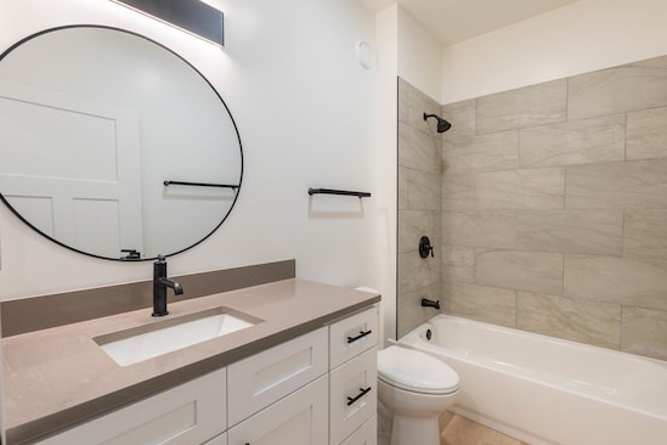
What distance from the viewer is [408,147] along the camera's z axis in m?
2.30

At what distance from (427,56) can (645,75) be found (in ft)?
4.47

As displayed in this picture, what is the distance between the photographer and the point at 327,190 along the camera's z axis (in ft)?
6.13

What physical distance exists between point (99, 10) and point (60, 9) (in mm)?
109

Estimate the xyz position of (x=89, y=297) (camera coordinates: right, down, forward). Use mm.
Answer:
(-770, 237, 1086)

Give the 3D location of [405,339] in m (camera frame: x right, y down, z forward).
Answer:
(0.50, 0.80, 2.24)

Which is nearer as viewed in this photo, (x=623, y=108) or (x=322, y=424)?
(x=322, y=424)

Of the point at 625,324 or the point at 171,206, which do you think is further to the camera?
the point at 625,324

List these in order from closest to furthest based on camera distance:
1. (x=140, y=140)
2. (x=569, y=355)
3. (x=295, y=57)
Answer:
(x=140, y=140)
(x=295, y=57)
(x=569, y=355)

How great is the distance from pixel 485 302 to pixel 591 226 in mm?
898

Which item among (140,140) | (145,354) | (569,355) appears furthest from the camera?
(569,355)

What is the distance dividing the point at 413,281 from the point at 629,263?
4.39 feet

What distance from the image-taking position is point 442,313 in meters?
2.76

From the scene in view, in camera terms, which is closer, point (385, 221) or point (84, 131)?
point (84, 131)

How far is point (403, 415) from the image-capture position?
1.69m

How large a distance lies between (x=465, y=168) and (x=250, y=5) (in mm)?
1888

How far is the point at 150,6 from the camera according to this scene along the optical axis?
3.99 feet

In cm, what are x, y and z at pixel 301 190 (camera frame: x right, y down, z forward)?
(-16, -17, 179)

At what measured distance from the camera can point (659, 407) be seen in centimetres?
149

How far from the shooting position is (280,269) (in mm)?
1656

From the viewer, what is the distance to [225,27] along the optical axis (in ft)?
4.75

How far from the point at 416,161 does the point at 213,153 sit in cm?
147

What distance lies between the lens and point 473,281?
2.59 m
